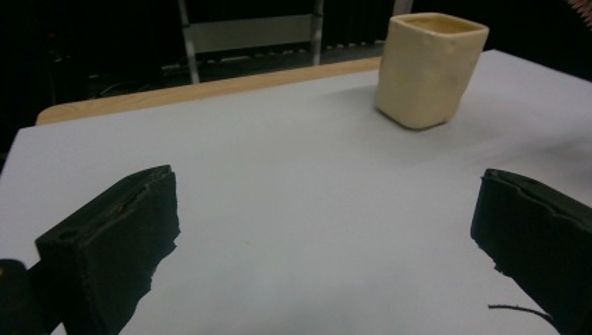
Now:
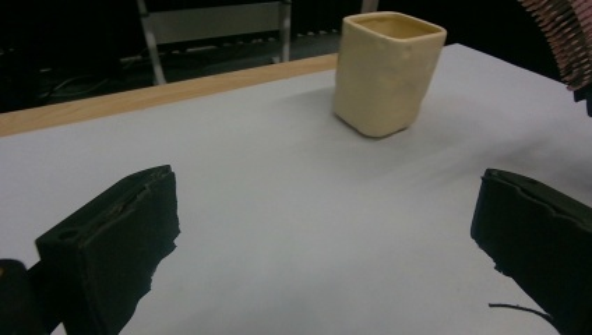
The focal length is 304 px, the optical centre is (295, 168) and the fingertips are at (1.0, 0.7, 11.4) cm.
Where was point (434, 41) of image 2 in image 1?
[477, 37]
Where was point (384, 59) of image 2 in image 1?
[429, 53]
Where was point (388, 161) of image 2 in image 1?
[429, 150]
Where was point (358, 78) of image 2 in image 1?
[402, 73]
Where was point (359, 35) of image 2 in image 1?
[405, 32]
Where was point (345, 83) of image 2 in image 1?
[389, 77]
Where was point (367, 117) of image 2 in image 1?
[409, 110]
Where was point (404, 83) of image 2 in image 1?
[447, 76]
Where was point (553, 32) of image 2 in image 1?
out of view
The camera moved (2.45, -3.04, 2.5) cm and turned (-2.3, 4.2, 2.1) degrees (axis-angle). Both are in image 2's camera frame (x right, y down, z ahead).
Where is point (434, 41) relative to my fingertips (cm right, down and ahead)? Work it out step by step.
In image 1: (477, 37)
Lens distortion: small
With the camera's turn undone = (477, 37) rotated by (2.3, -4.2, -2.1) degrees = (446, 22)
Shift in y = 22 - 41 = -19 px
Pixels from centre = 22 - 168 = -146 px
Depth = (focal length * move down - pixels from centre * move ahead) / shift = (304 * (-3.04) - (-146) * 2.5) / (-19) = (-924.16 - (-365)) / (-19) = -559.16 / (-19) = 29.4 cm
Right of the camera: about 13.6 cm
Down from the camera: about -12.4 cm
Offset = (right, down, depth) - fingertips = (13.6, -12.4, 29.4) - (1.0, 0.7, 11.4) = (12.6, -13.1, 18.0) cm
Between the fingers? no
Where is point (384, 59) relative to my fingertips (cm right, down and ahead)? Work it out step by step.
In image 1: (429, 53)
Lens distortion: small
With the camera's turn undone = (429, 53) rotated by (2.3, -4.2, -2.1) degrees = (401, 38)
Shift in y = 38 - 59 = -21 px
Pixels from centre = 38 - 168 = -130 px
Depth = (focal length * move down - pixels from centre * move ahead) / shift = (304 * (-3.04) - (-130) * 2.5) / (-21) = (-924.16 - (-325)) / (-21) = -599.16 / (-21) = 28.5 cm
Right of the camera = (x - centre x) * depth / focal length = (384 - 295) * 28.5 / 304 = 8.3 cm
Down from the camera = (y - centre y) * depth / focal length = (59 - 168) * 28.5 / 304 = -10.2 cm
Offset = (right, down, depth) - fingertips = (8.3, -10.2, 28.5) - (1.0, 0.7, 11.4) = (7.3, -10.9, 17.1) cm
Between the fingers? no
